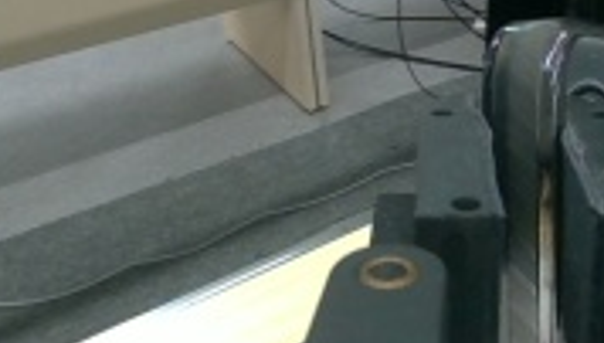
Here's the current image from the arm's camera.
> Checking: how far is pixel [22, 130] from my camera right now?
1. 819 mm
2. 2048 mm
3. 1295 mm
2.
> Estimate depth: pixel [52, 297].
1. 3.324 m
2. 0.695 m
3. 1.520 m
3.
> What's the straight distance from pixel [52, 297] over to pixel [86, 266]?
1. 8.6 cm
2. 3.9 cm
1.
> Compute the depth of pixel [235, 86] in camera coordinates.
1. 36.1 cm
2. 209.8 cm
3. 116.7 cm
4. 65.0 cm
2.
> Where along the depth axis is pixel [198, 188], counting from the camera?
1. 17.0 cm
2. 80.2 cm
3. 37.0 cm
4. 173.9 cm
4.
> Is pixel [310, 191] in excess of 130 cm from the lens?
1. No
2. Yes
2.
